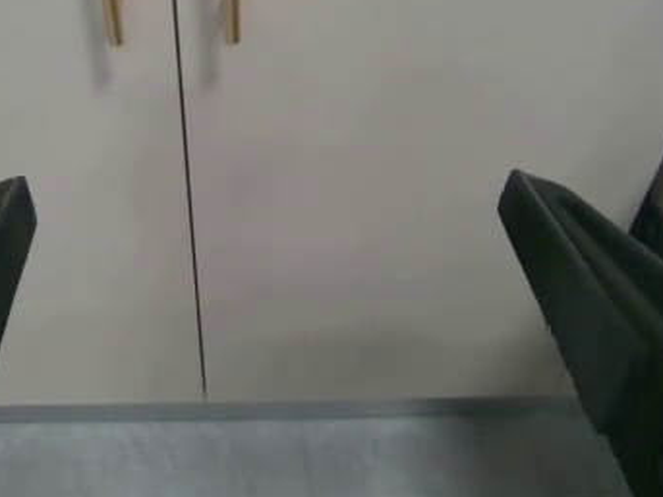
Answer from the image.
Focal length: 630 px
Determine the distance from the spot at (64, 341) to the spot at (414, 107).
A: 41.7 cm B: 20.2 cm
A
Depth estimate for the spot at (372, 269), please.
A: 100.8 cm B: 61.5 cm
B
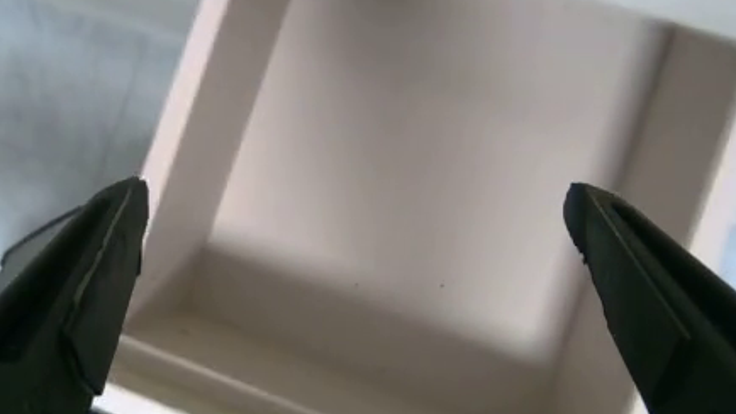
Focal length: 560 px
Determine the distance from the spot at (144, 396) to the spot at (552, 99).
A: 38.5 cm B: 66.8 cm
A
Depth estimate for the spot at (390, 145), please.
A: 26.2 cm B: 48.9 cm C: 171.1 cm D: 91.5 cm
B
